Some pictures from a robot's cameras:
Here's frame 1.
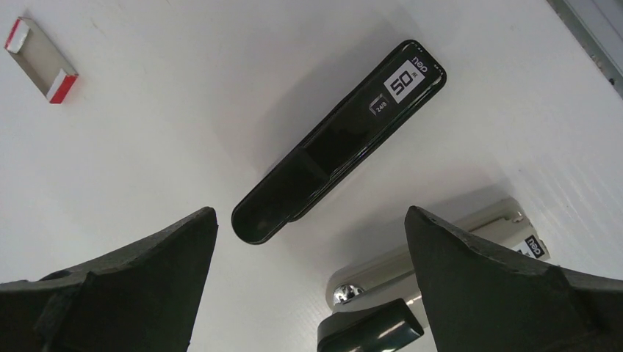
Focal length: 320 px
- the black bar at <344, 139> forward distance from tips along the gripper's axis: 4cm
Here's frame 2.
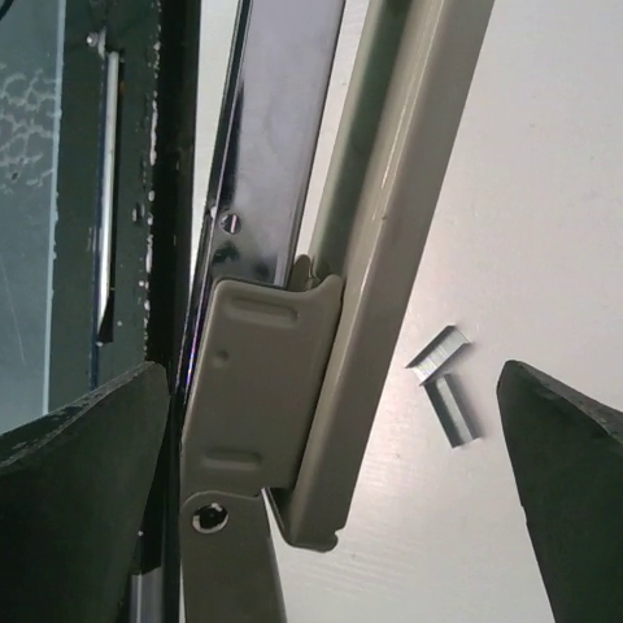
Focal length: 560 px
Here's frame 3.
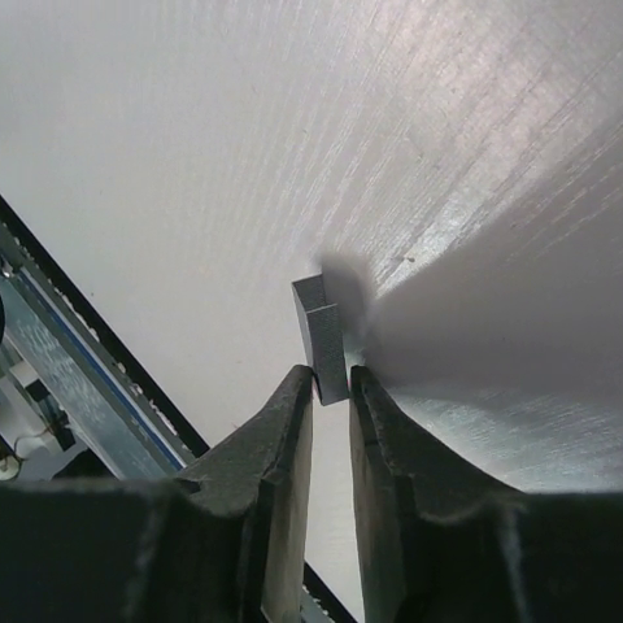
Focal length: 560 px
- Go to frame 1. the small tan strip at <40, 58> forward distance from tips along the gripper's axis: 18cm
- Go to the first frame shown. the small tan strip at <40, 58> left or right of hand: left
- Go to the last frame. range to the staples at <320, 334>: 14cm
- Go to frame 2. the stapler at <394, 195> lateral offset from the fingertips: right 1cm
